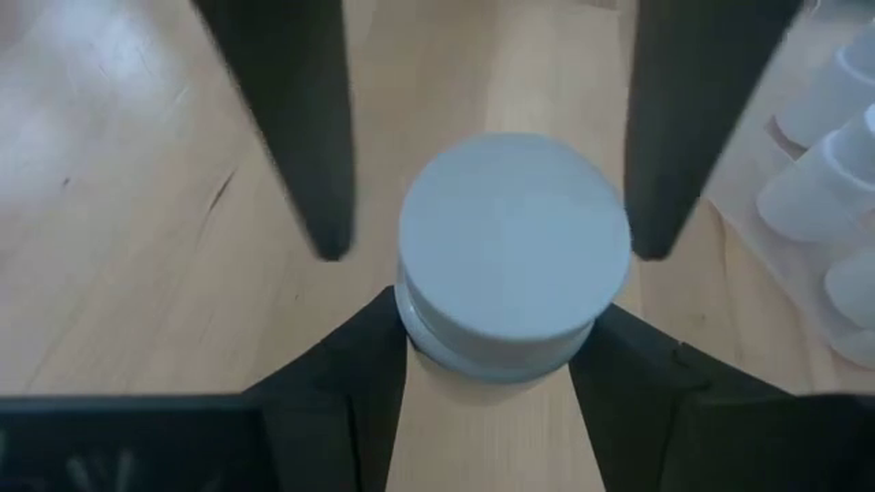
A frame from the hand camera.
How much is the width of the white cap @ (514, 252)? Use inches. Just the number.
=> 1.4
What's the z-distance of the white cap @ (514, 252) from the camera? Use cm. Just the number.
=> 7.2
